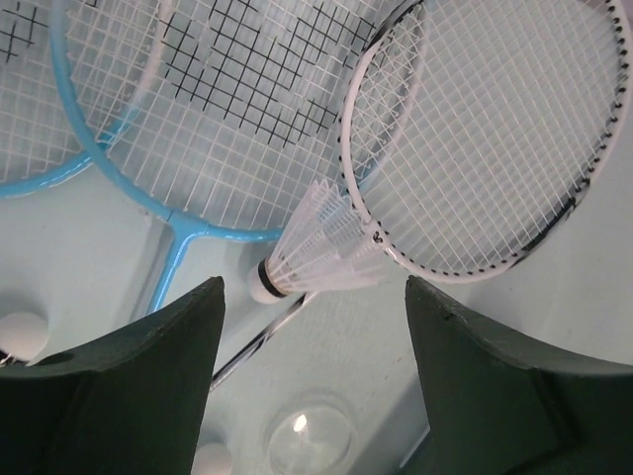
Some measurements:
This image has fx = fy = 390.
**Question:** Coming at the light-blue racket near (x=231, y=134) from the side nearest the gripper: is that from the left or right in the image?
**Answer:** Right.

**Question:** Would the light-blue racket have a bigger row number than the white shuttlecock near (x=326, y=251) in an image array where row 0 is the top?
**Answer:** No.

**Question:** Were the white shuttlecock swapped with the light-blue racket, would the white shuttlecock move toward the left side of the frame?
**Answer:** Yes.

